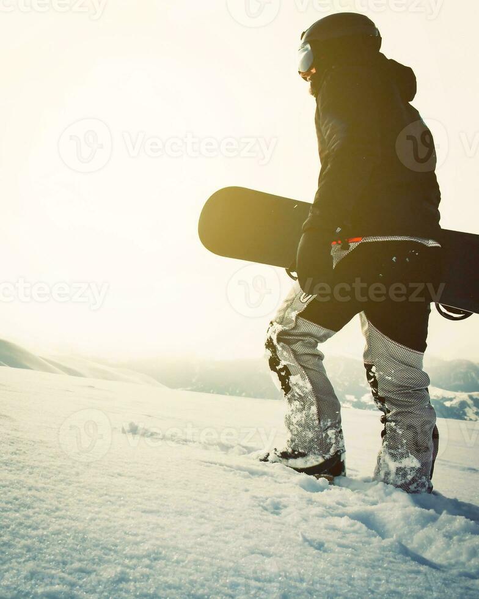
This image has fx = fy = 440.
Operator: From this photo, how wide is the snowboarder? A rough figure will do. Tell me briefly.
Robot: The snowboarder: about 0.5 metres.
Operator: Say the depth of the black jacket. A rough figure will do. Tell me briefly.
Robot: It's about 1.6 metres away.
Operator: Estimate, in the real 3D scene, the distance from the black helmet at (335, 33) to the snow pant at (387, 356). A rough figure will do. Tell me briefly.
Robot: It comes to 1.3 metres.
Operator: Bigger object, the snowboarder or the snowboard boot at (309, 463)? answer pls
Tell me briefly.
Robot: Going with the snowboarder.
Operator: What length does the black helmet have? A rough figure will do. Tell me briefly.
Robot: 0.3 metres.
